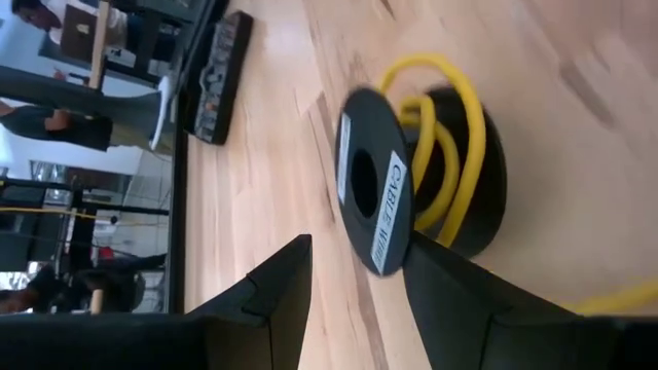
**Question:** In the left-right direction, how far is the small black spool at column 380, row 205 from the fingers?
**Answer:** 5 millimeters to the right

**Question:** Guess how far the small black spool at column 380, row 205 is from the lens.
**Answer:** 104 millimeters

